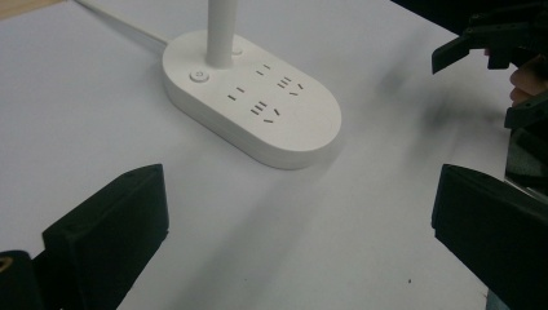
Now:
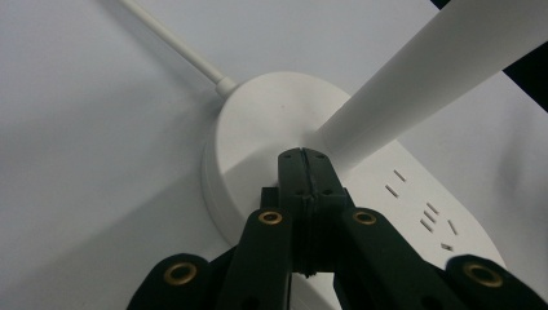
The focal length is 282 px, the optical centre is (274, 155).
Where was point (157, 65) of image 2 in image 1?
[138, 46]
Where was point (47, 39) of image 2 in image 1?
[88, 46]
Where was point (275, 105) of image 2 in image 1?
[192, 43]
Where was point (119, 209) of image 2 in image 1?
[132, 102]
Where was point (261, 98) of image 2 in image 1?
[184, 42]
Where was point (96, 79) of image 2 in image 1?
[112, 57]
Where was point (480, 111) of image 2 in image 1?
[377, 28]
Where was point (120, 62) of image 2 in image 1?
[121, 49]
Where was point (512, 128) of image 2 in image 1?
[411, 33]
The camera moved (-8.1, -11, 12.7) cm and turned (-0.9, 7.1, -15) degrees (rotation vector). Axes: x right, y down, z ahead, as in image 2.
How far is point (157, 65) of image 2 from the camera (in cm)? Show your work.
Same point in image 1: (138, 46)
Lens distortion: small
Corrected for the turn = (138, 46) rotated by (0.9, -7.1, 15) degrees = (128, -5)
Parallax in y = -5 − 65 = -70 px
Pixels from centre = -5 − 155 = -160 px
Depth = (focal length × move down − pixels from centre × move ahead) / parallax = (282 × (-11) − (-160) × 12.7) / (-70) = (-3102 − (-2032)) / (-70) = -1070 / (-70) = 15.3 cm
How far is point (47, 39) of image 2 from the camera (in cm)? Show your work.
Same point in image 1: (88, 46)
Lens distortion: small
Corrected for the turn = (88, 46) rotated by (0.9, -7.1, 15) degrees = (72, -23)
Parallax in y = -23 − 39 = -62 px
Pixels from centre = -23 − 155 = -178 px
Depth = (focal length × move down − pixels from centre × move ahead) / parallax = (282 × (-11) − (-178) × 12.7) / (-62) = (-3102 − (-2260.6)) / (-62) = -841.4 / (-62) = 13.6 cm
